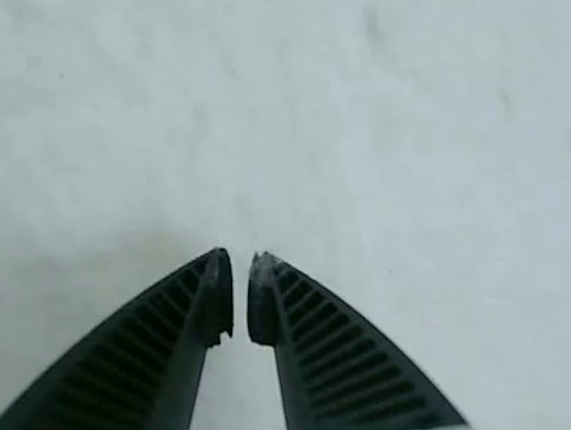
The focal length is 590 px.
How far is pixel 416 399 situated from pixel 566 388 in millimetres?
119

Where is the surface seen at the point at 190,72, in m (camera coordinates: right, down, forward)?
(-0.028, -0.042, 0.173)

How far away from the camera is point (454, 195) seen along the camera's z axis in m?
0.187

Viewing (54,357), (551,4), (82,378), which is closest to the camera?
(82,378)

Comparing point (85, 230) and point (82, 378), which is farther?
point (85, 230)

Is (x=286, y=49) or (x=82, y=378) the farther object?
(x=286, y=49)

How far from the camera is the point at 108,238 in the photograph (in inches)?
6.35

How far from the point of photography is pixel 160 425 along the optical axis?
9.4cm

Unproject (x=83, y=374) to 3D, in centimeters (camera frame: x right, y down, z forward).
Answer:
(-3.3, 2.6, 9.6)

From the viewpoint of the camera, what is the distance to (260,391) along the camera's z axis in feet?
0.543

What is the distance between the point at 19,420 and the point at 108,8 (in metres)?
0.123

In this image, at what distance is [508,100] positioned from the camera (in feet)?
0.642

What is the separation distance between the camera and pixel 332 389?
95 mm

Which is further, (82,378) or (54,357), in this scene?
(54,357)

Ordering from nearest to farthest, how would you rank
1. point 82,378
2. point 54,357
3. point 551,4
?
1. point 82,378
2. point 54,357
3. point 551,4

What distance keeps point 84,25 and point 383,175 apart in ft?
0.322

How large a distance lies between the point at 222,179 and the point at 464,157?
0.256ft

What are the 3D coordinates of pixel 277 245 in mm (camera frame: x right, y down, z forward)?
(-2, 9, 172)

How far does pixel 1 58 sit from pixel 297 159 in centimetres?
8.7

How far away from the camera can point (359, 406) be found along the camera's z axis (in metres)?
0.091

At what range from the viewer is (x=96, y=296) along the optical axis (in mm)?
159

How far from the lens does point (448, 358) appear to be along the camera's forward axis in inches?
7.06

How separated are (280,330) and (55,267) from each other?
74mm
